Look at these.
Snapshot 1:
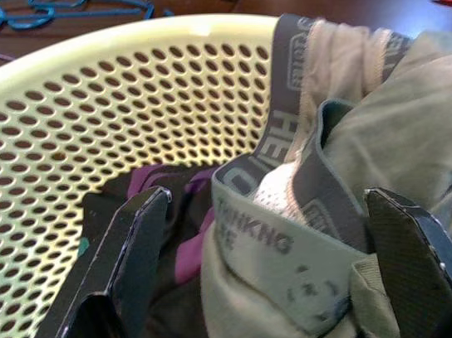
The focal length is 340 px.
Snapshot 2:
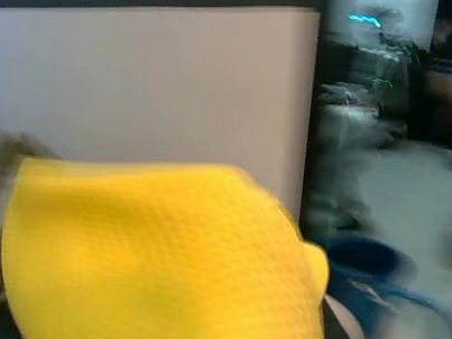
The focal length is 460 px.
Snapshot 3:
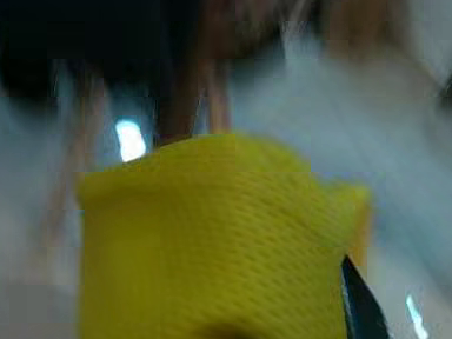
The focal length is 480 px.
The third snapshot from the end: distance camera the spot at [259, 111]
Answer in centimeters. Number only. 25.8
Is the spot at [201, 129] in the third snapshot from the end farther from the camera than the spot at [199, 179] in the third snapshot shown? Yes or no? Yes
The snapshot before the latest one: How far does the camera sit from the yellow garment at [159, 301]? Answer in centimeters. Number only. 6.1
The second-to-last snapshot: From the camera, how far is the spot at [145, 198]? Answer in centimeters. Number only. 6.5
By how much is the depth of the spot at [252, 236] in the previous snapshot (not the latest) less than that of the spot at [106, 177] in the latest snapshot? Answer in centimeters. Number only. 2.5
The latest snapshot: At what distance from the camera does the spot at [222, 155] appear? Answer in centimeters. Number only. 6.7
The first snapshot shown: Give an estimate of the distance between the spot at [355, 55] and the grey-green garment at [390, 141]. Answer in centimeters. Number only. 7.1
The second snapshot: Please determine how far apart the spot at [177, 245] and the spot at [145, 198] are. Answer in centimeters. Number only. 0.9
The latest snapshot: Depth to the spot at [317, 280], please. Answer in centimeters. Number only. 6.4
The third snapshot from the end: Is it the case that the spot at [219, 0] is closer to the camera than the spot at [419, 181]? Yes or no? No
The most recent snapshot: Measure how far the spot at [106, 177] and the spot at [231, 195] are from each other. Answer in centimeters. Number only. 3.3
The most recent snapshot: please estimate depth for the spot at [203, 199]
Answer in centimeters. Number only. 6.6
